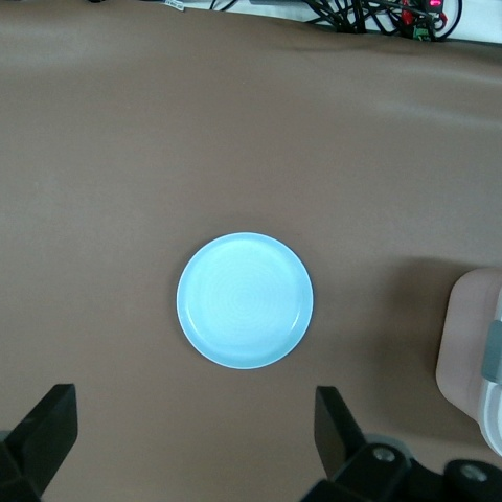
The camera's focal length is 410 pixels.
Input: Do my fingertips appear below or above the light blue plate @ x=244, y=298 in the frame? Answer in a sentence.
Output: In the frame, the fingertips are below the light blue plate @ x=244, y=298.
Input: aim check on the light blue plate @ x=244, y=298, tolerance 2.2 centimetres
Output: no
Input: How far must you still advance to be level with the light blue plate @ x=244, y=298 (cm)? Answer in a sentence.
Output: Ignoring sideways offset, the light blue plate @ x=244, y=298 is ahead of the fingertips along the gripper's axis by 39.8 centimetres.
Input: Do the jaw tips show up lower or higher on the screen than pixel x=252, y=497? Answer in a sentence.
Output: The jaw tips are higher in the picture.
